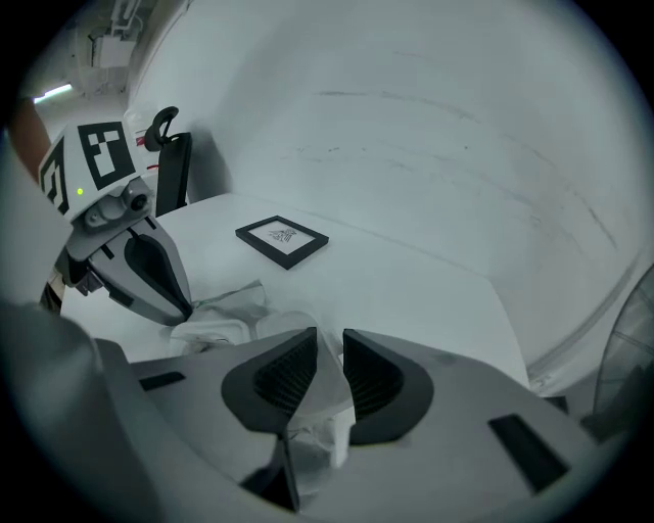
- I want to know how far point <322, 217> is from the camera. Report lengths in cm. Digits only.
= 42.5
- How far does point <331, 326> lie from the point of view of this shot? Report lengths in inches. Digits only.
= 6.7
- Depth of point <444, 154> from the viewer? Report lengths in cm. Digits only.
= 22.9
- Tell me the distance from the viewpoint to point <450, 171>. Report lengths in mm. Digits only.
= 238
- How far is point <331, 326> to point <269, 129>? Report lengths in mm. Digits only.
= 513
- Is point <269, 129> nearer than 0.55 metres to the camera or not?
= Yes
